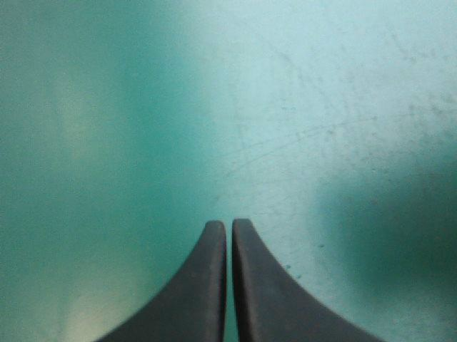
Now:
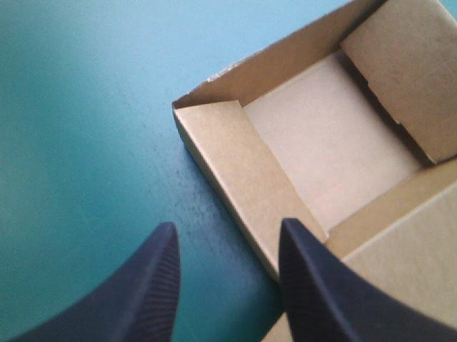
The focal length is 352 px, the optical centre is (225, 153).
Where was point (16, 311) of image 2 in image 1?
[139, 225]
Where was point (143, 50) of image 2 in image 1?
out of view
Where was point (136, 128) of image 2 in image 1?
[329, 49]
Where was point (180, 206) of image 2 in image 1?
[369, 162]
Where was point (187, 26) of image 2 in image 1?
out of view
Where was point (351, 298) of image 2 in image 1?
on the gripper
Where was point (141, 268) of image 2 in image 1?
on the gripper
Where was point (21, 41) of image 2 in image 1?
out of view
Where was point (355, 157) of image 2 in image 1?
out of view
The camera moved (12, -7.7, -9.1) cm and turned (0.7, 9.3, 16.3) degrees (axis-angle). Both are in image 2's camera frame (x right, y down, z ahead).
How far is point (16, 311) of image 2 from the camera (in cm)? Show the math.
Match in image 1: (139, 225)
Lens distortion: small
With the camera's turn undone = (139, 225) rotated by (-0.7, -9.3, -16.3) degrees = (102, 264)
Disparity in x = 102 - 16 = 86 px
Pixels from centre = 102 - 225 = -123 px
Depth = (focal length * move right - pixels from centre * move ahead) / disparity = (352 * 12 - (-123) * (-9.1)) / 86 = (4224 - 1119.3) / 86 = 3104.7 / 86 = 36.1 cm
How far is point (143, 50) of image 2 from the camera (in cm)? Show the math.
Match in image 1: out of view, so can't triangulate
Depth ~ 45.8 cm
